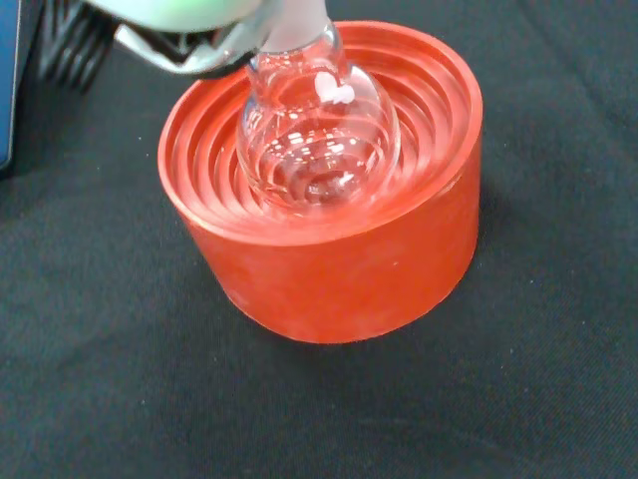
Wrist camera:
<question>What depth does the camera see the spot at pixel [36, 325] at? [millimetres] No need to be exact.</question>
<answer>211 mm.</answer>
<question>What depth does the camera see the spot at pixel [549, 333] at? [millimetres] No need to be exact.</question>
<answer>176 mm.</answer>
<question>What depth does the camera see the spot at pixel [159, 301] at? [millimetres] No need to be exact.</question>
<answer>208 mm.</answer>
